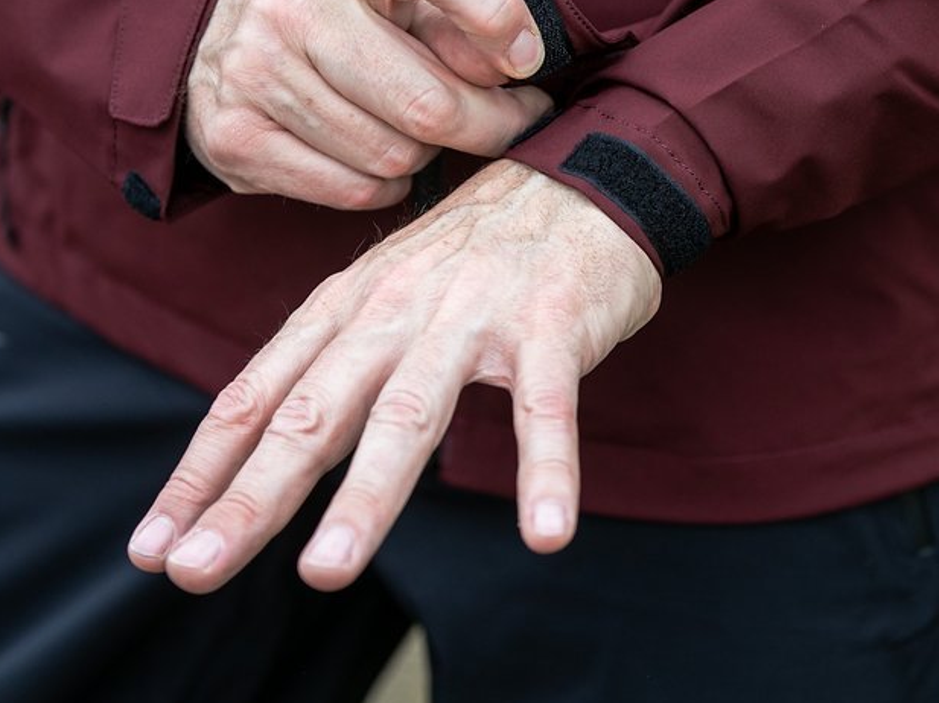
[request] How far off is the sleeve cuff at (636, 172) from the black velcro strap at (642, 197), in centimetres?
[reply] 0.8 centimeters
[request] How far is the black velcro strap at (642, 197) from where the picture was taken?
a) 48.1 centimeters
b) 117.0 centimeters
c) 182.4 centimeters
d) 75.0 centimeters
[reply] d
